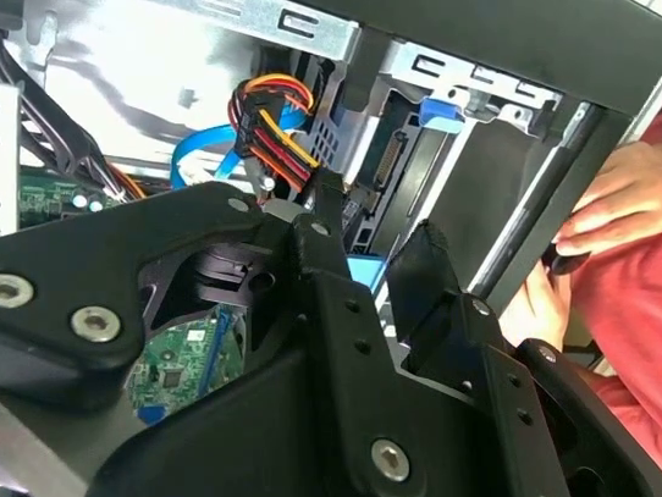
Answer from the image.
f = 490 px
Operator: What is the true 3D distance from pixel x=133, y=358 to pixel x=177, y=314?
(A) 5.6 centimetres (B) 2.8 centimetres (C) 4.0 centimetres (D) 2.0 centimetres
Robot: C
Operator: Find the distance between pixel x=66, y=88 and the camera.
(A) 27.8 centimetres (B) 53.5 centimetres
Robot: A
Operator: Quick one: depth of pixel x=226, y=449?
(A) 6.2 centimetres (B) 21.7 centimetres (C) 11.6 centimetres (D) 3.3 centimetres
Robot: A
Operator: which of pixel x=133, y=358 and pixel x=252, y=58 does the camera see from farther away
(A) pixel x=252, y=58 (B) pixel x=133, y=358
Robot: A
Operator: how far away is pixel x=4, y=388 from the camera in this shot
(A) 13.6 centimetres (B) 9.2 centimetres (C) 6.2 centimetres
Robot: C
